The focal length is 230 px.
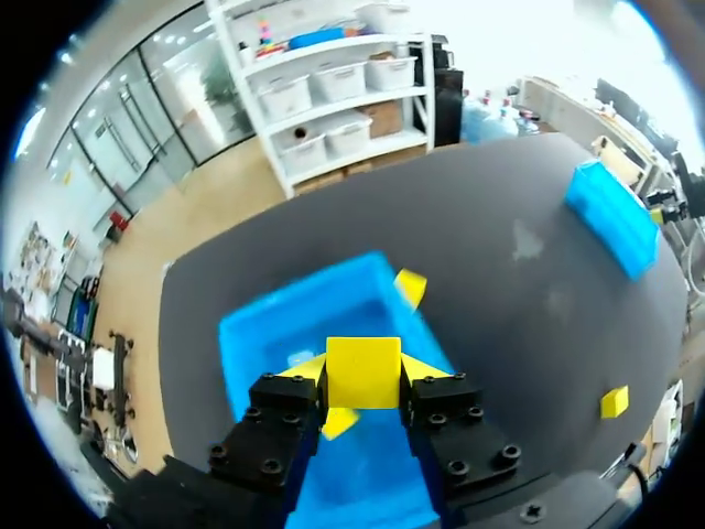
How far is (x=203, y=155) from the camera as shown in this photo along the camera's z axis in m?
2.163

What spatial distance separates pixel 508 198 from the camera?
1.027 ft

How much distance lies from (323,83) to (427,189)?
1.140 metres

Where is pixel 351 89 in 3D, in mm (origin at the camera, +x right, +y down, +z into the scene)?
(-65, -1040, 1050)

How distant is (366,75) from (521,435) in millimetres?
1711

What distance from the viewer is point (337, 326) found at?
24.1cm

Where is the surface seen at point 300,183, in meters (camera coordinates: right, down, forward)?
(-0.427, -0.582, 1.460)

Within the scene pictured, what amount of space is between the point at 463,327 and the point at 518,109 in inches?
80.94

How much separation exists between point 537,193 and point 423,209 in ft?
0.765

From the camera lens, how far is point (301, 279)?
283 millimetres

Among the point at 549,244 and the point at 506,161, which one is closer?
the point at 549,244

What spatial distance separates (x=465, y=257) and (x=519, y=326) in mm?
108

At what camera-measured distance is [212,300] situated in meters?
0.284

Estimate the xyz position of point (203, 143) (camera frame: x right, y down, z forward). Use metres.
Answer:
(-1.981, -1.554, 2.051)

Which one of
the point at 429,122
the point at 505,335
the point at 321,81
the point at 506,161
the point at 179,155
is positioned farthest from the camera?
the point at 179,155

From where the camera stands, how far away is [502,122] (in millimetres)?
1154

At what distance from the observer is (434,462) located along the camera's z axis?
0.154 ft

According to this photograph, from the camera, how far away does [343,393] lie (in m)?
0.098

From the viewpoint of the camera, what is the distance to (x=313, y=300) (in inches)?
8.31

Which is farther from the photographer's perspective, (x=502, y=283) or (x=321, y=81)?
(x=321, y=81)

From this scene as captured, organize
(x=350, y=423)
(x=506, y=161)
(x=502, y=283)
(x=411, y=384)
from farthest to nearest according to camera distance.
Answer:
(x=506, y=161)
(x=502, y=283)
(x=350, y=423)
(x=411, y=384)

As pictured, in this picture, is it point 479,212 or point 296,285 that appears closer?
point 296,285

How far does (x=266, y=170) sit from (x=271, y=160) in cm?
63.5
